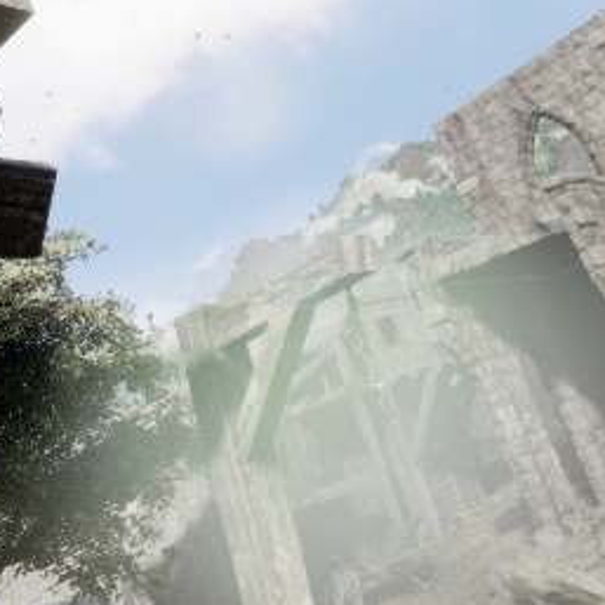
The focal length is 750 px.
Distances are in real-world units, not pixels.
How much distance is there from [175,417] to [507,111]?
12.6m

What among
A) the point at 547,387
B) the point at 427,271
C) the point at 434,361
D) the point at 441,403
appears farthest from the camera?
the point at 441,403

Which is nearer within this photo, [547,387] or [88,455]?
[88,455]

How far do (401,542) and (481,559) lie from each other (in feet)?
6.71

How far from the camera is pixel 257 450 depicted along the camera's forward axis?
4394 mm

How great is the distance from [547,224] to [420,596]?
8758 millimetres

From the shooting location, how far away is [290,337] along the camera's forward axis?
160 inches

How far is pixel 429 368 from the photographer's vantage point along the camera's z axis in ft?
87.4

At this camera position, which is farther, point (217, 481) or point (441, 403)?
point (441, 403)

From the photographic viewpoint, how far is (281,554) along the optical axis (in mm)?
4334

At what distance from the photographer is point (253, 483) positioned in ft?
14.3

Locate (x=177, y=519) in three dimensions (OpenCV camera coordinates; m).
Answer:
(-4.03, 6.70, 25.35)

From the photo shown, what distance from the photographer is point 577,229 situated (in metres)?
15.2

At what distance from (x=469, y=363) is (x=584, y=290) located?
547 cm

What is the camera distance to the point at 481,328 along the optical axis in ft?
56.3

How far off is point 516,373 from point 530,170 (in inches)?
255

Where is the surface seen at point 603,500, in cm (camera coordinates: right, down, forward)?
(673, 427, 1823)

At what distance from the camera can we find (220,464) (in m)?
4.47

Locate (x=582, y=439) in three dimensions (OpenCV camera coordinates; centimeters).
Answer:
(643, 299, 1846)

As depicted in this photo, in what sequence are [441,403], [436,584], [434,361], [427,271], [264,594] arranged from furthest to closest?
[441,403] → [434,361] → [436,584] → [427,271] → [264,594]

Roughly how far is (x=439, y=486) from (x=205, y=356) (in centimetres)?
2436

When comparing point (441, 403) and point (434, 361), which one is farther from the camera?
point (441, 403)

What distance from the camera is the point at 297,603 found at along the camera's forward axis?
4300 millimetres
